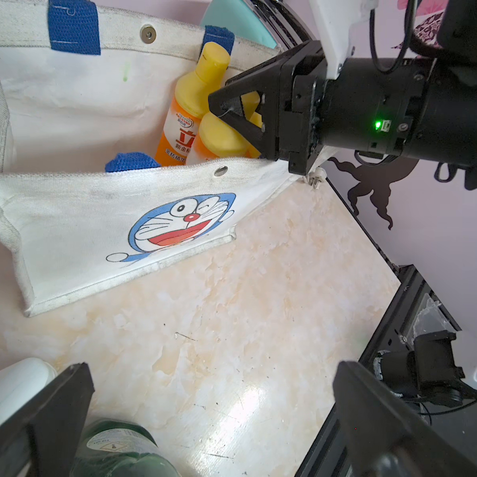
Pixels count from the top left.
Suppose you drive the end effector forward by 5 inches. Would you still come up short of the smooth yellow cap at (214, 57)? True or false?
true
